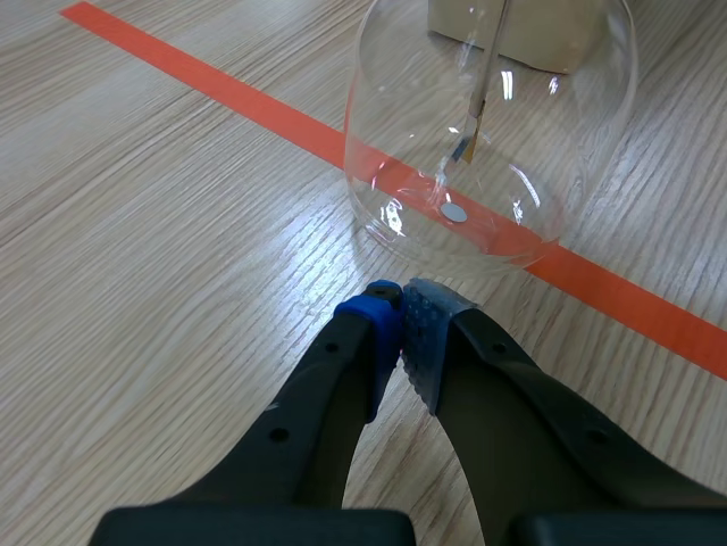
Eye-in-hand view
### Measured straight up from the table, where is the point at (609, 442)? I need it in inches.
about 2.7 in

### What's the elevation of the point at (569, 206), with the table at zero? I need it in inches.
about 0.0 in

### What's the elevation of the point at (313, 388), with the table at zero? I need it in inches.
about 2.3 in

